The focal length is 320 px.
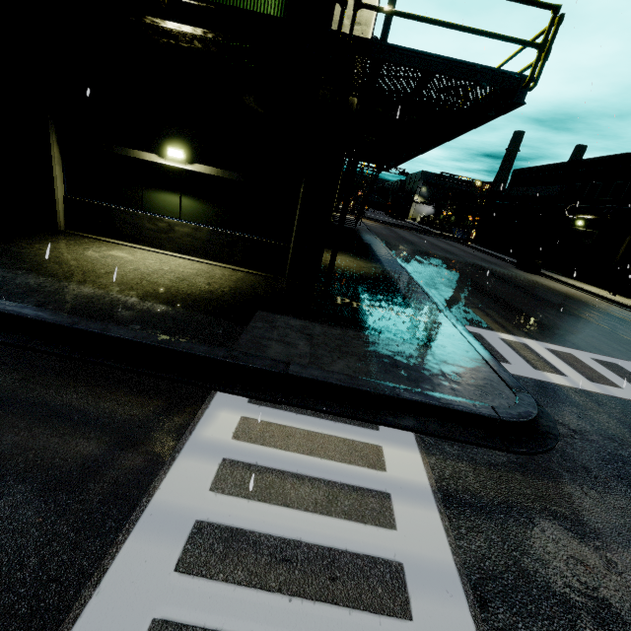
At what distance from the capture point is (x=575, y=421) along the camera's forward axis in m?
5.76

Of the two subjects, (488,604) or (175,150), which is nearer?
(488,604)

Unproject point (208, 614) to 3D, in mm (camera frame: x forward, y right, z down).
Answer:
(2221, -753, 2106)

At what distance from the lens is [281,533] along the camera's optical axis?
9.30 ft

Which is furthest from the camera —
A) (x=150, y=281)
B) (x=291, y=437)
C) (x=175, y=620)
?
(x=150, y=281)

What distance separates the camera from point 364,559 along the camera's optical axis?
2781 millimetres

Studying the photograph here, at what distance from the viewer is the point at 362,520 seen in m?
3.12

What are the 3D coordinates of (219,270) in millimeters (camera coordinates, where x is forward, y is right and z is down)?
(9359, -2852, -1331)

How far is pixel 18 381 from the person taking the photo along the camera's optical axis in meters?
3.87

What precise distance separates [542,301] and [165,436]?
62.4 ft

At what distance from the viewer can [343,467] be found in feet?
12.0

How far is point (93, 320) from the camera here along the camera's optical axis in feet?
16.3

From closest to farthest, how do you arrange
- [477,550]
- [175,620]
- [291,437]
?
[175,620] < [477,550] < [291,437]

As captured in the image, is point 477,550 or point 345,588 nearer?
point 345,588

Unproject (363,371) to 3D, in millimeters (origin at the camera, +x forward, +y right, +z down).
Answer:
(5309, 805, 937)

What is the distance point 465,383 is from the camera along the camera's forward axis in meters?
5.68

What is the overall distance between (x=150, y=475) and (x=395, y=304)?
774cm

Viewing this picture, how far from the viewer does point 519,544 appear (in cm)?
323

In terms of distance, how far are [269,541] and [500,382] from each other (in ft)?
16.9

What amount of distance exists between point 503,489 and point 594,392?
5135 millimetres

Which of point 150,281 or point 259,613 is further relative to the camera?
point 150,281

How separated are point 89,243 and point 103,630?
9.79 meters

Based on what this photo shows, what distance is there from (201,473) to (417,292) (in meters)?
9.83
